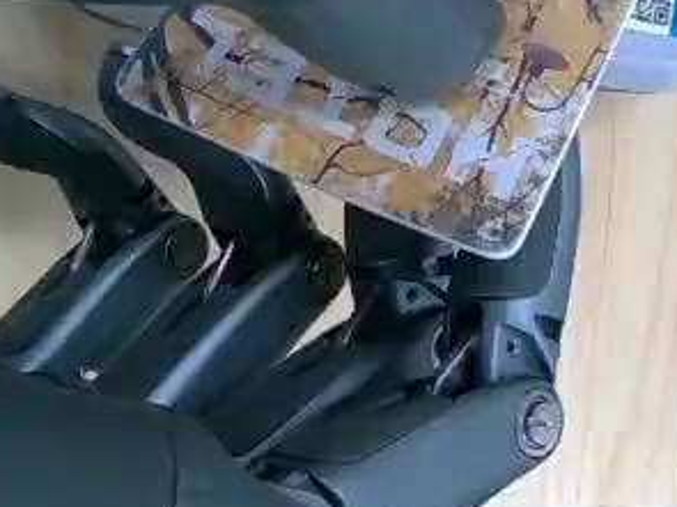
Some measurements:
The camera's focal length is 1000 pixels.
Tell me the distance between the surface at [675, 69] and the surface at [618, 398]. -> 7.6 centimeters.
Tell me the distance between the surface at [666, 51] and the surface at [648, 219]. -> 4.0 centimeters.
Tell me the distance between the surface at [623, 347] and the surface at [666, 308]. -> 1.4 centimeters.
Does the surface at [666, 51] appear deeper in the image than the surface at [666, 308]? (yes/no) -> No.
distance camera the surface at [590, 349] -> 21.3 centimeters.
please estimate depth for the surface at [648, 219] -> 21.0 centimeters.
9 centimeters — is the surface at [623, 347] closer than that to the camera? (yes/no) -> No.
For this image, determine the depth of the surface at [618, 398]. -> 22.0 centimeters.
